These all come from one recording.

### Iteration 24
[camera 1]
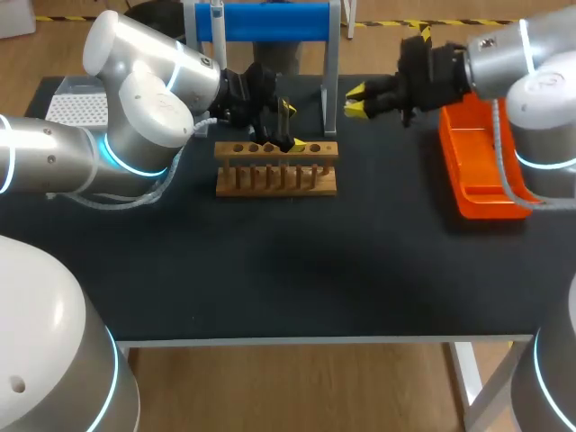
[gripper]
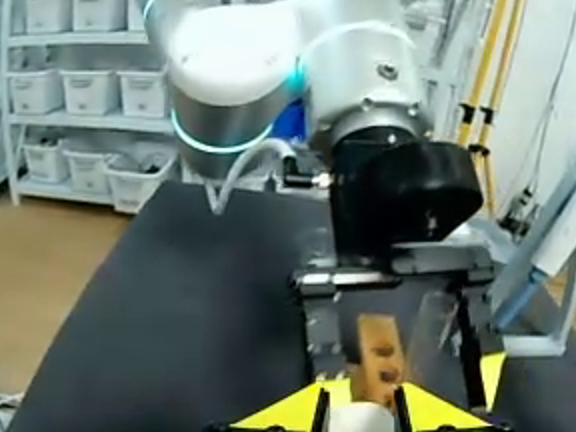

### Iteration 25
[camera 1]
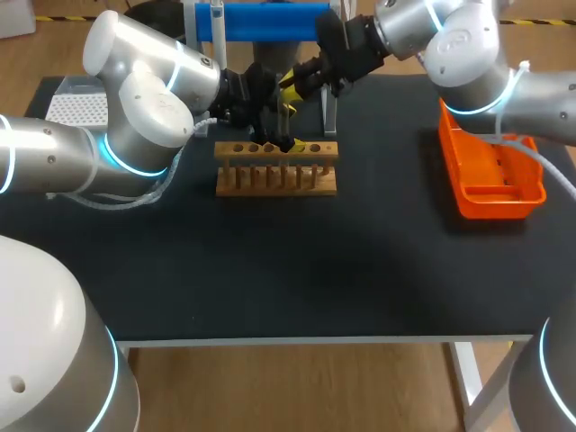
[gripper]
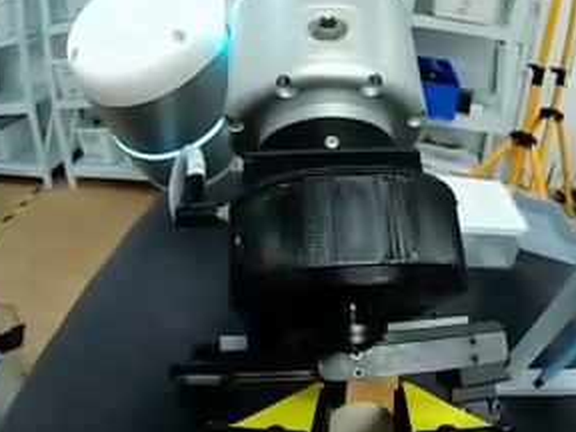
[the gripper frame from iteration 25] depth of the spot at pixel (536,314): 41.9 centimetres
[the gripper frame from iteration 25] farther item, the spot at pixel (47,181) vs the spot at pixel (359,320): The spot at pixel (47,181)
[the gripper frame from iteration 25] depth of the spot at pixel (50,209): 215.3 centimetres
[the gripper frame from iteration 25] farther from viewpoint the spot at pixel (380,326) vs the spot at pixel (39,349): The spot at pixel (39,349)
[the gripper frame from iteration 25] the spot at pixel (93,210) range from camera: 211.6 centimetres
